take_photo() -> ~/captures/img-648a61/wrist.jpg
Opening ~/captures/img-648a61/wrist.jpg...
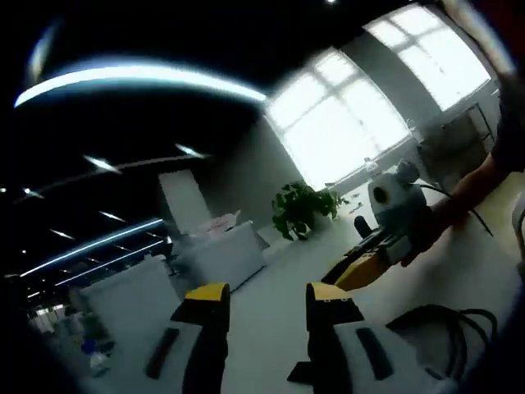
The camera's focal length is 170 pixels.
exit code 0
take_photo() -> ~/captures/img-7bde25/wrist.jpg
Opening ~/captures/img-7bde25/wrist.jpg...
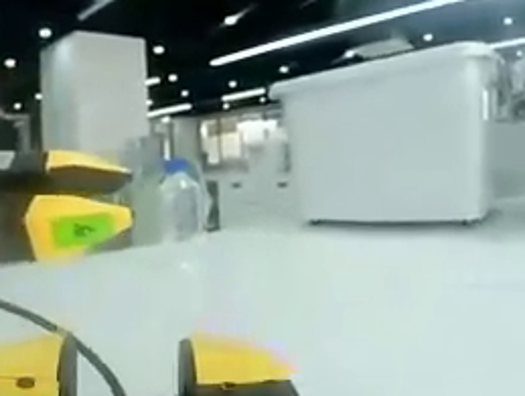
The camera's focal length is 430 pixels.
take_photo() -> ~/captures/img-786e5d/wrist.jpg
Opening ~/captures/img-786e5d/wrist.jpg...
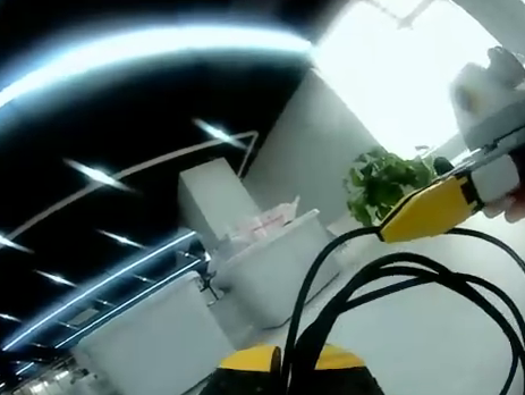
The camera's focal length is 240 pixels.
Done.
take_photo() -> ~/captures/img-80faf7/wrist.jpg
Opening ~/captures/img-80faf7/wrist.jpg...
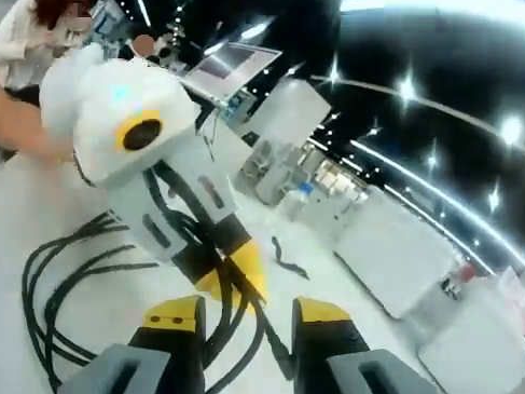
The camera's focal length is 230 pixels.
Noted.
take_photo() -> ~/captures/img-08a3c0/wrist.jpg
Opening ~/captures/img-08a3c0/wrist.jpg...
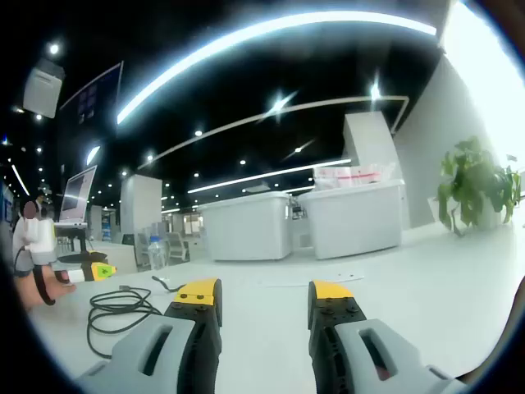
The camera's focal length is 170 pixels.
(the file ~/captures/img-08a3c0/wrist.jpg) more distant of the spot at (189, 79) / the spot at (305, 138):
the spot at (305, 138)
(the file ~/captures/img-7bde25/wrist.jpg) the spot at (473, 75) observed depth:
0.59 m
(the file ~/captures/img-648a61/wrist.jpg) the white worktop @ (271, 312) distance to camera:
0.35 m
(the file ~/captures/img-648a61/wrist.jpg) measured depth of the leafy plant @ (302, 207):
0.93 m
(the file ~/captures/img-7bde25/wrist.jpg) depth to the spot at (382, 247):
0.60 m
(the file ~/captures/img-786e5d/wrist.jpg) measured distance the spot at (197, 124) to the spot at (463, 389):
3.15 m
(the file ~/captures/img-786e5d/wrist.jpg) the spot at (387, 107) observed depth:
2.15 m
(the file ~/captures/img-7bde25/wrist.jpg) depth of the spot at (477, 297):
0.35 m
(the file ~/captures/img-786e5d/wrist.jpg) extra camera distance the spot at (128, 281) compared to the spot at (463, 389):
4.53 m
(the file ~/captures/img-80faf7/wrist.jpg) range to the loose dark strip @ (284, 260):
0.45 m
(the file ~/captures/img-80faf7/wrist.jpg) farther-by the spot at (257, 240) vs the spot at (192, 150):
0.31 m
